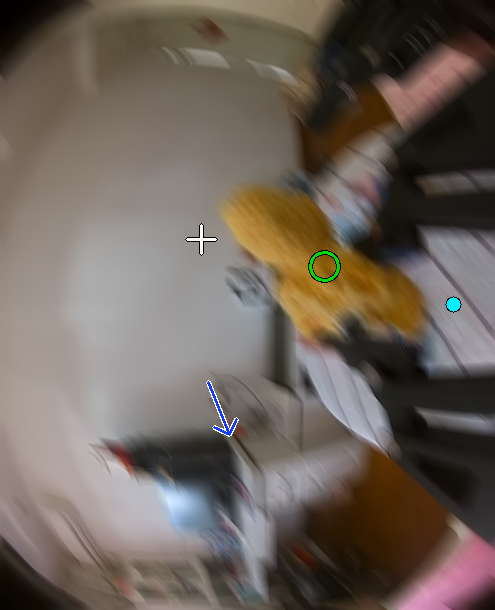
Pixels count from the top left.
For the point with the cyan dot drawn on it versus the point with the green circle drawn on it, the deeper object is the point with the cyan dot drawn on it.
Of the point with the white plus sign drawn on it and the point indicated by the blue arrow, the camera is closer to the point indicated by the blue arrow.
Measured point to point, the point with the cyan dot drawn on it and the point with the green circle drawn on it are 0.26 meters apart.
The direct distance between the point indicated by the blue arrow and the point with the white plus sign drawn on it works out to 1.31 meters.
